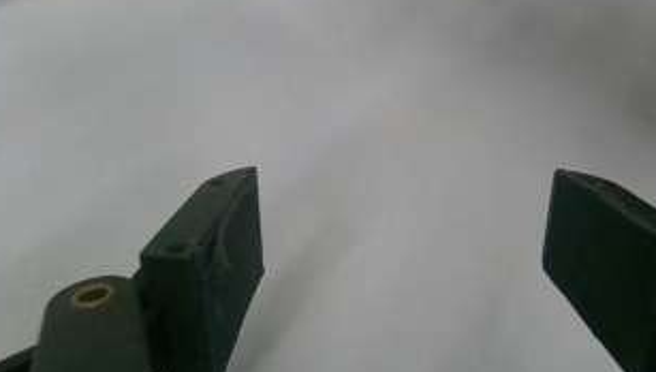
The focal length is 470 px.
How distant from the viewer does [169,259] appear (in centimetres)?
6.8

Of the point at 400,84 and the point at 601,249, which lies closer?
the point at 601,249

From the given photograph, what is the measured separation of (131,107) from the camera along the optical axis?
16.5cm

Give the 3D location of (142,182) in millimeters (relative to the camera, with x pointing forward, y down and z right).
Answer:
(154, -1, -60)

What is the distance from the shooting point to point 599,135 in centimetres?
22.4

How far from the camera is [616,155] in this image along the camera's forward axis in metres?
0.221

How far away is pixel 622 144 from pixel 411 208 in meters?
0.131

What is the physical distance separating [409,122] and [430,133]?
0.010 m

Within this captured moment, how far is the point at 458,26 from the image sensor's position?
9.15 inches

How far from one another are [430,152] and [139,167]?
0.110 metres

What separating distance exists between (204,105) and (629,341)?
14.8 cm

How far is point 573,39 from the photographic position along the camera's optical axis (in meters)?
0.254

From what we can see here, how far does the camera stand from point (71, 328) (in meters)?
0.062

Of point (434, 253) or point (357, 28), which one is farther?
point (357, 28)

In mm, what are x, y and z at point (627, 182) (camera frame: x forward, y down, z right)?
(214, -2, 144)

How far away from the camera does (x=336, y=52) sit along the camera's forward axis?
0.202 meters

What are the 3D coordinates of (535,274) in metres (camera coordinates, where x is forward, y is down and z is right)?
(0.177, 0.035, 0.082)

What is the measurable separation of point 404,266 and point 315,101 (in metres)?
0.074

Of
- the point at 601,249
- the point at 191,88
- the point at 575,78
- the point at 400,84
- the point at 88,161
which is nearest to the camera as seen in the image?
the point at 601,249

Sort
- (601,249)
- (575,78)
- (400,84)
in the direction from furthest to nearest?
(575,78), (400,84), (601,249)

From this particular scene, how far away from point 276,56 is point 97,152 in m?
0.078

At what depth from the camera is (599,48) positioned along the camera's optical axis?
0.257 m
